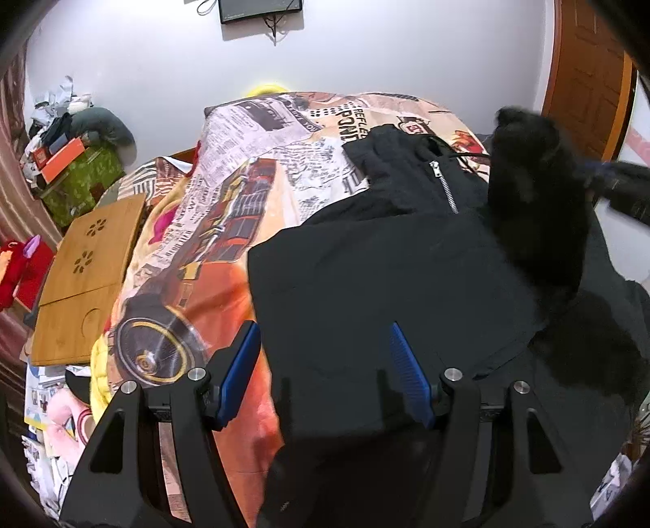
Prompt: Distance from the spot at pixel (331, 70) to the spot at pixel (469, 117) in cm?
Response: 104.1 cm

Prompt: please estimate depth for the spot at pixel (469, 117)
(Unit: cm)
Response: 135.9 cm

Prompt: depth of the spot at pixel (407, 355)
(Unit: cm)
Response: 8.9 cm

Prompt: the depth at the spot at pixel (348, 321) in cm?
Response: 21.4 cm

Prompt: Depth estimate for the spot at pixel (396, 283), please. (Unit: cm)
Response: 23.3 cm

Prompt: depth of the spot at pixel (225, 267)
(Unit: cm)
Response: 29.5 cm

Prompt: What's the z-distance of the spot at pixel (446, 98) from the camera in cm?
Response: 124.7 cm

